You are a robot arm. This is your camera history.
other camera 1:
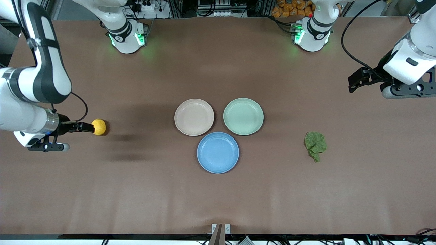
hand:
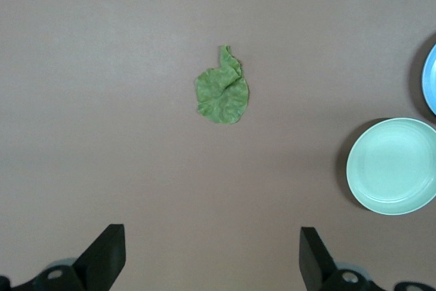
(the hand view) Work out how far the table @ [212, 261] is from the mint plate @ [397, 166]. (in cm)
43.8 cm

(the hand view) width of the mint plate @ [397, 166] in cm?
20.2 cm

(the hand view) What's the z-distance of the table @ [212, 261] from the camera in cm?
65.2 cm

